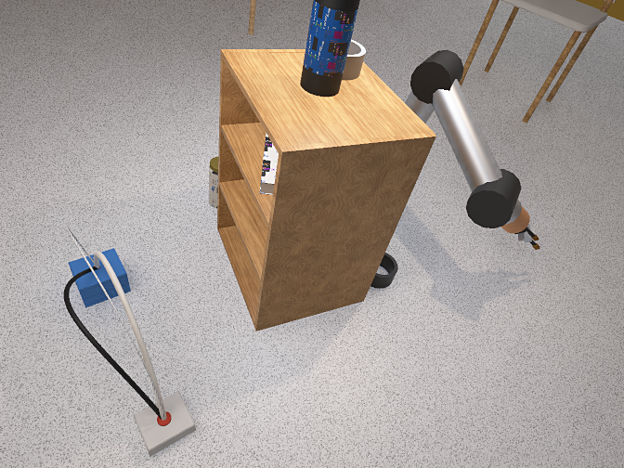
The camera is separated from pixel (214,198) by 122.8 centimetres.
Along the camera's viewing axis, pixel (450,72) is 102.3 centimetres out.
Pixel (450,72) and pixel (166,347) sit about 92.0 centimetres from each other.
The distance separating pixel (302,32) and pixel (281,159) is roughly 194.2 centimetres.
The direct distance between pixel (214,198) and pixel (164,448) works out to 66.2 centimetres.
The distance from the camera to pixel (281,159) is 65.1 centimetres.
